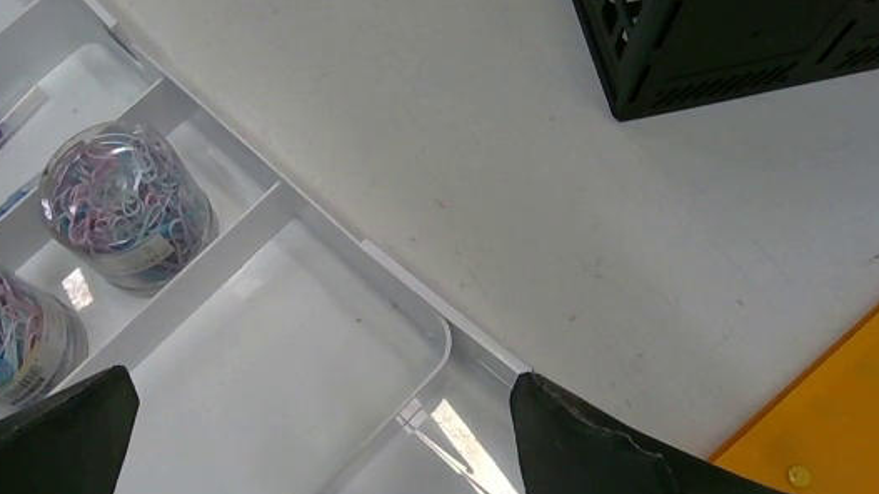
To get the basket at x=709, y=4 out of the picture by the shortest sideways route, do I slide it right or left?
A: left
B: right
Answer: B
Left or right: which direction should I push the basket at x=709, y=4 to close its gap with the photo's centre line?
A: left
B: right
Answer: A
